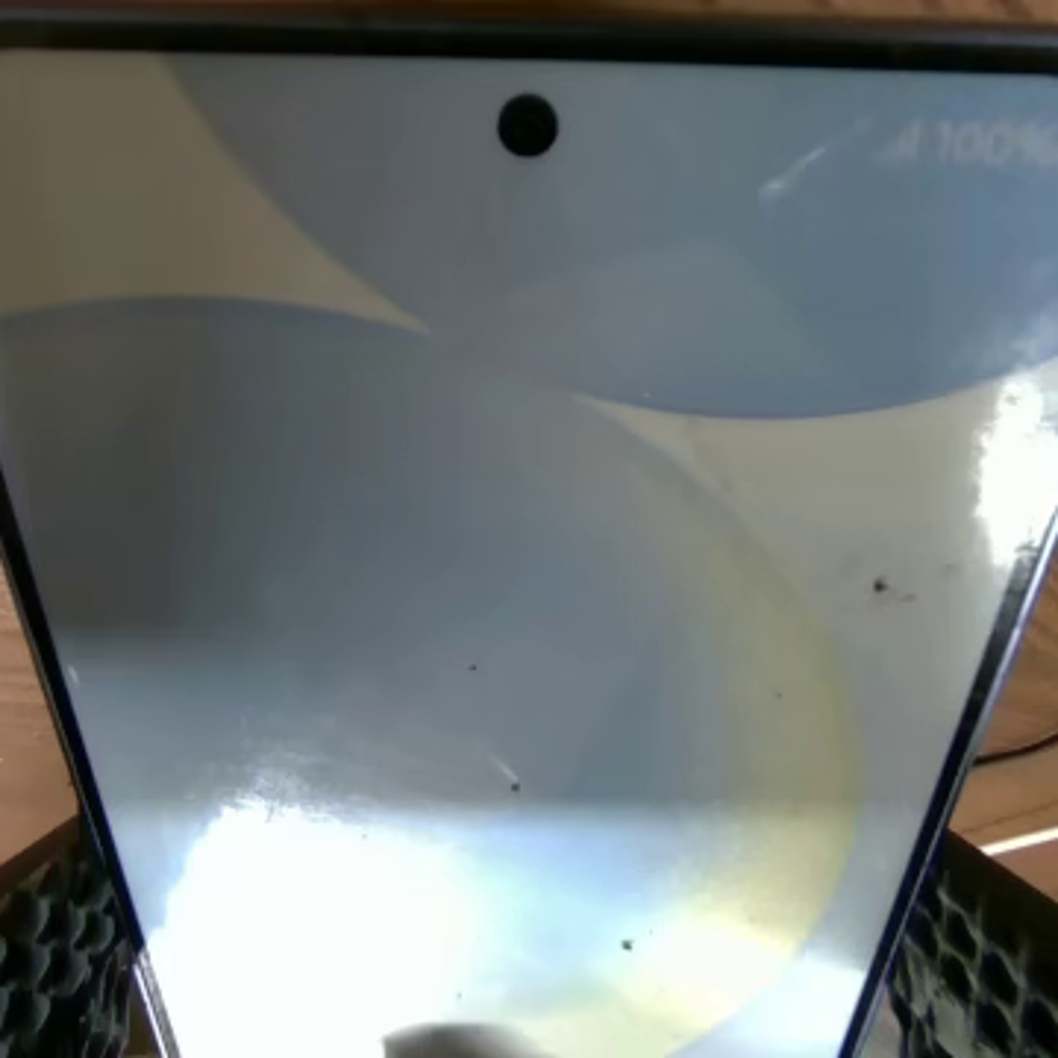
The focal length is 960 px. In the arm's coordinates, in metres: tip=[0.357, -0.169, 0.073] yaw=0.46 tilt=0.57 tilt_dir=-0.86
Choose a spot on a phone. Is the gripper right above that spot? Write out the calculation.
Phone: at (533, 357)
Where the gripper would land: (516, 868)
Gap right in the image ≈ 0.004 m
Gap up in the image ≈ 0.053 m
Image right, in the arm's axes = (cos(yaw), sin(yaw)) = (cos(0.46), sin(0.46)) = (0.896, 0.444)
Image up, in the arm's axes = (-sin(yaw), cos(yaw)) = (-0.444, 0.896)
Move = gap right × image right + gap up × image up = 0.004 × (0.896, 0.444) + 0.053 × (-0.444, 0.896) = (-0.020, 0.049) m
Target = tip + move = (0.357, -0.169) + (-0.020, 0.049) = (0.337, -0.120) m
Length of the move = √((-0.020)² + 0.049²) = 0.053 m
Lined up (within 0.02 m)? 0.053 ≥ 0.02, so no
